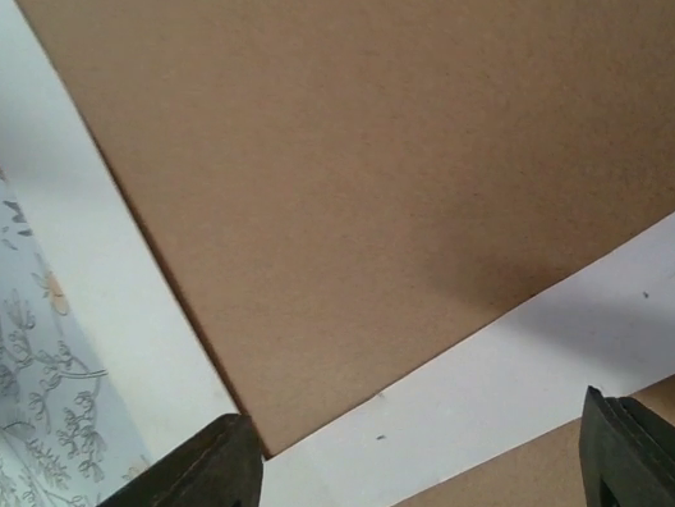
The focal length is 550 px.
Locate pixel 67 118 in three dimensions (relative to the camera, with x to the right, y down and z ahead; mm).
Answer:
(-89, -45, 194)

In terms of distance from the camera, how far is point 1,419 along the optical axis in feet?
0.877

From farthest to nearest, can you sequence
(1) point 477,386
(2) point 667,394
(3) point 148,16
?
(3) point 148,16
(1) point 477,386
(2) point 667,394

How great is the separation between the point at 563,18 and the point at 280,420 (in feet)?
0.407

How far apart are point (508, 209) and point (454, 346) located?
1.33 inches

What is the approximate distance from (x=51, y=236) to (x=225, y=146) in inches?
3.86

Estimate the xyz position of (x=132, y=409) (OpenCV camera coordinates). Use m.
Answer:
(-0.071, 0.055, 0.203)

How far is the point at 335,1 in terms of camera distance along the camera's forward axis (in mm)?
124

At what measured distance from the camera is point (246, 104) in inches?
5.73

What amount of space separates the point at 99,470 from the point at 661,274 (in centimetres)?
21.6

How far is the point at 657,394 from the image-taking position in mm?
98

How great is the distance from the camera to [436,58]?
11.3 cm

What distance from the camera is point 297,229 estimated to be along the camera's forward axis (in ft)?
0.469

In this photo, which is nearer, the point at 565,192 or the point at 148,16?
the point at 565,192

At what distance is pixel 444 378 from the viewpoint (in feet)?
0.410

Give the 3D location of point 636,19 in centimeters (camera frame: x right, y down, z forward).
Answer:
(5.2, -4.1, 8.9)

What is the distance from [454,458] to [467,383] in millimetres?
20

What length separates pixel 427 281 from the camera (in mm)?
123

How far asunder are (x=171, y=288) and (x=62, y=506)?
0.448 ft

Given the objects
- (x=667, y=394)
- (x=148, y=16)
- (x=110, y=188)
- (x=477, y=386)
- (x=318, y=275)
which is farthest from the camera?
(x=110, y=188)

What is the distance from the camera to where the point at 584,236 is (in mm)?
101

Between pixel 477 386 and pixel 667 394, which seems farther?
pixel 477 386

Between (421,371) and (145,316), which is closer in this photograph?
(421,371)
